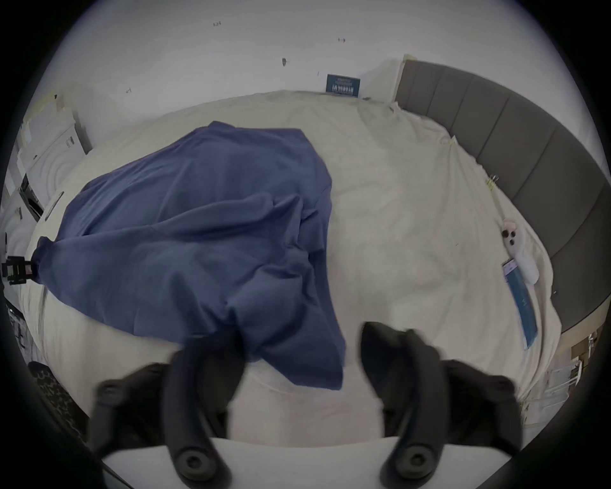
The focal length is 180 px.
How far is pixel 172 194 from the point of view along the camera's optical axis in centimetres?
20.0

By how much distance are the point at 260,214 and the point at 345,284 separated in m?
0.113

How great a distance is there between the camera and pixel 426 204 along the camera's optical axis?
218 millimetres

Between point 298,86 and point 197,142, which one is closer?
point 197,142

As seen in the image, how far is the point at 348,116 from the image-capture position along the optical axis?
0.394m

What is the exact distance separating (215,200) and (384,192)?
0.714 feet

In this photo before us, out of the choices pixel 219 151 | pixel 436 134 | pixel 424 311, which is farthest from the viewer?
pixel 436 134

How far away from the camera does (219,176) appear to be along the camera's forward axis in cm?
21.5

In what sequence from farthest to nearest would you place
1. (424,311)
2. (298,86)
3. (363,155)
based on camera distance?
1. (298,86)
2. (363,155)
3. (424,311)

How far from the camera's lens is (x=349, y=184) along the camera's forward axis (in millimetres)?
230

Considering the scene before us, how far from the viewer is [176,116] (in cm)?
49.5

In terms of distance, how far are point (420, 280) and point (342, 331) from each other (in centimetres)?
9.8

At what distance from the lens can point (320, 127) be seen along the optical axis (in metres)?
0.331

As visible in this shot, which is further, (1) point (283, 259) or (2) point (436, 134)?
(2) point (436, 134)

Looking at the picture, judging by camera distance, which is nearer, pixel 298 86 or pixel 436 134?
pixel 436 134

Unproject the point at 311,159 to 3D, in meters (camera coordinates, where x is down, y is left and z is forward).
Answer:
(-0.121, -0.007, 0.237)

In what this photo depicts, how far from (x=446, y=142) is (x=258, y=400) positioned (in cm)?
66.9

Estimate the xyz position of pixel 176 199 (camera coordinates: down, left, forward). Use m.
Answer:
(-0.061, 0.172, 0.196)

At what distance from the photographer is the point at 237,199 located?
7.74 inches

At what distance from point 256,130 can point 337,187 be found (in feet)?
0.605

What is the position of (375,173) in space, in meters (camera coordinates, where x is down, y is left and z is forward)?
(-0.107, -0.105, 0.246)

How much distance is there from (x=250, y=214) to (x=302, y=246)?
67 millimetres

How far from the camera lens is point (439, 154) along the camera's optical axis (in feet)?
1.015
